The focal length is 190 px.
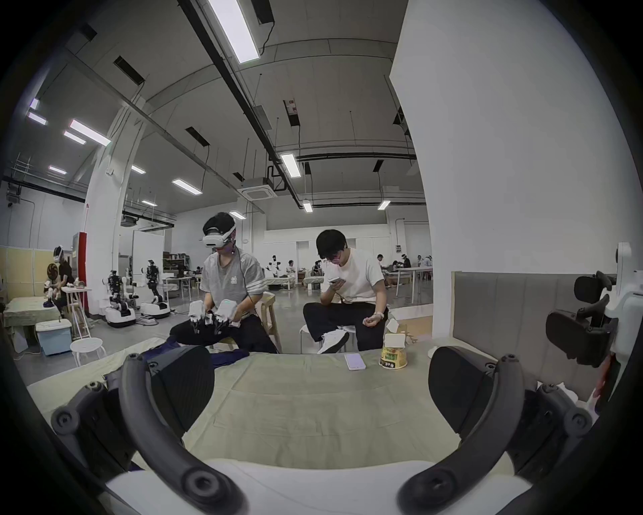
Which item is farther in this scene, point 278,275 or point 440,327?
point 278,275

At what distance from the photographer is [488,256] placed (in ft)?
2.455

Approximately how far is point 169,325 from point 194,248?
7.986m

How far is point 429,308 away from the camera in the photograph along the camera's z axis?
121.48 inches

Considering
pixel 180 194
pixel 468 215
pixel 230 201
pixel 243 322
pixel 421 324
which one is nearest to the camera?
pixel 468 215

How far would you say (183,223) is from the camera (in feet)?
29.517

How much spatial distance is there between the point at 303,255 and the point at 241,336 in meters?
7.938

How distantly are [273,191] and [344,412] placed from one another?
6018 mm

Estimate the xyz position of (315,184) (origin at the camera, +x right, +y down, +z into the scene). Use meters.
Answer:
(-0.349, -3.800, 9.346)

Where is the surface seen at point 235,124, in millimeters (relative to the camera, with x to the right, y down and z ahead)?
(-2676, -4104, 4547)

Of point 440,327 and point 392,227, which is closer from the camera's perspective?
point 440,327

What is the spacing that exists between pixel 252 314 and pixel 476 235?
59.52 inches

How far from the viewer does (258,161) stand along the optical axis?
271.02 inches

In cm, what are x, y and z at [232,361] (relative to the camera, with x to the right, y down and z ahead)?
(-43.8, 51.0, 78.1)

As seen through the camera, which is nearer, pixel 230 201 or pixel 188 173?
pixel 188 173

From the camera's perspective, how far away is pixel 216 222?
111.7cm

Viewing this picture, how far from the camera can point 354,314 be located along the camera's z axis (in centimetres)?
131.9

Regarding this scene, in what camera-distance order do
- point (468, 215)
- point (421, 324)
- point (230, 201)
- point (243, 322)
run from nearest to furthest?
point (468, 215) < point (243, 322) < point (421, 324) < point (230, 201)

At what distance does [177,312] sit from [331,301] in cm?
376.8

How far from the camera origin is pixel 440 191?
1179 mm

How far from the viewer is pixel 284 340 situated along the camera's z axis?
100.17 inches

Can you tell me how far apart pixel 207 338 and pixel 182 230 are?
10939 millimetres

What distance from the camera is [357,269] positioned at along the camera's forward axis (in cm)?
132.9
